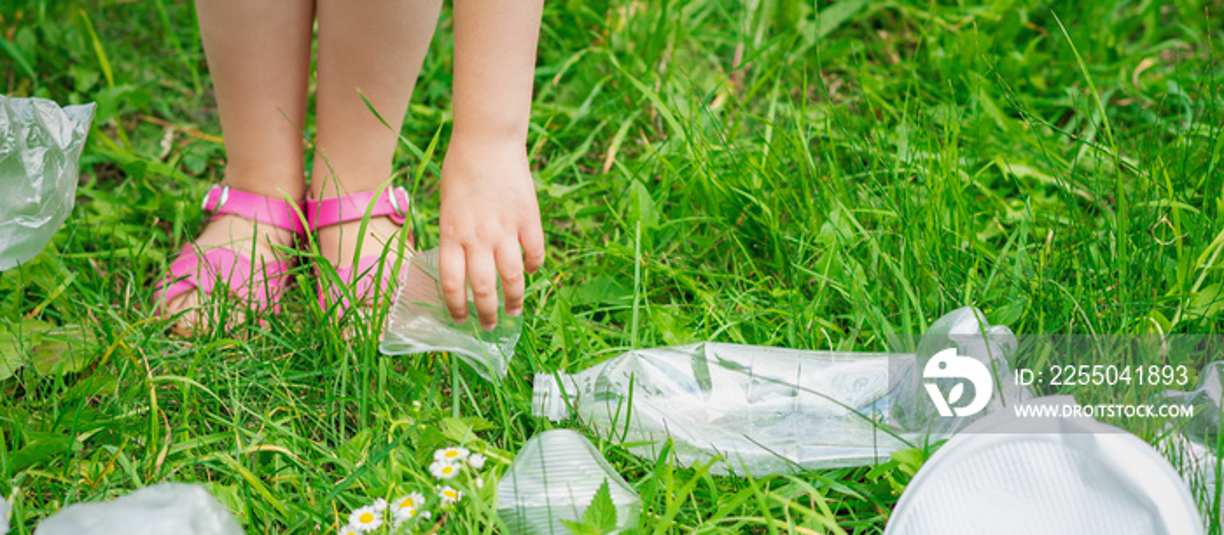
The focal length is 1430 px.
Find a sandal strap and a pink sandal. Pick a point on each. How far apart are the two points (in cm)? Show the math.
Sandal strap: pixel (254, 208), depth ~ 84.1 cm
Pink sandal: pixel (233, 261), depth ~ 82.6 cm
Gap in the image plane ~ 3.2 cm
Depth gap = 84.1 - 82.6 = 1.5 cm
Straight-line distance = sqrt(gap in the image plane**2 + depth gap**2) = sqrt(3.2**2 + 1.5**2) = 3.5 cm
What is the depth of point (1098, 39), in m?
1.040
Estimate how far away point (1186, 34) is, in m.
1.078
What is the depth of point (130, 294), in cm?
80.6
